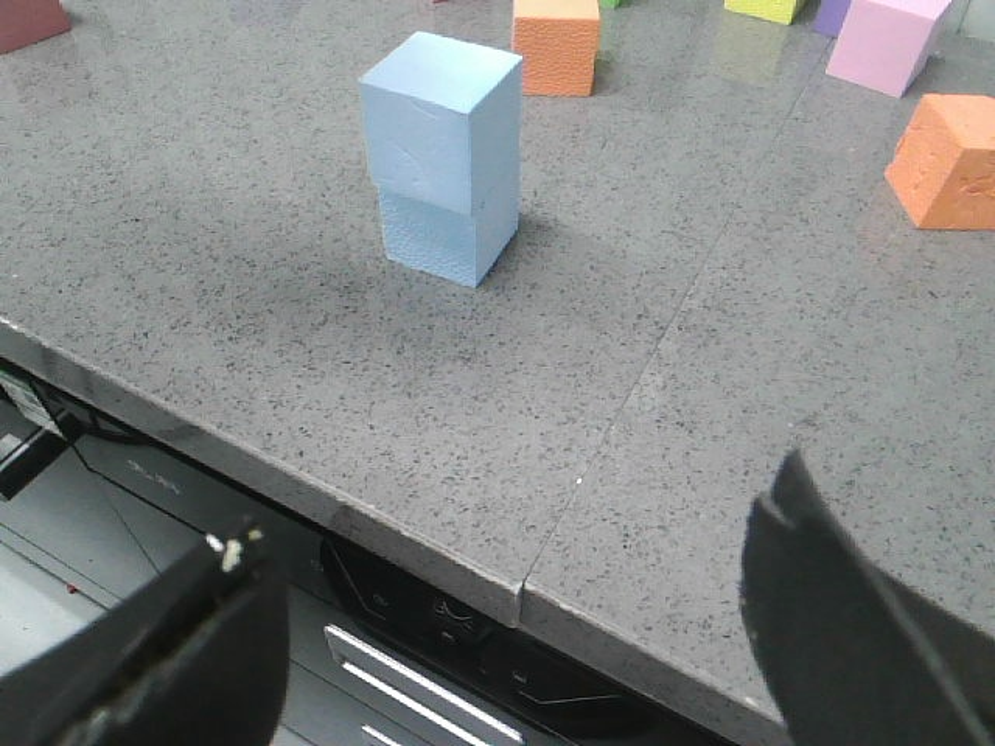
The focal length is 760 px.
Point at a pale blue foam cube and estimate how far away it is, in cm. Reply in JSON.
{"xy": [443, 97], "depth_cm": 35.4}
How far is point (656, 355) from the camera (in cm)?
40.8
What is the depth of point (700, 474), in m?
0.359
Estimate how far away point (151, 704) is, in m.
0.078
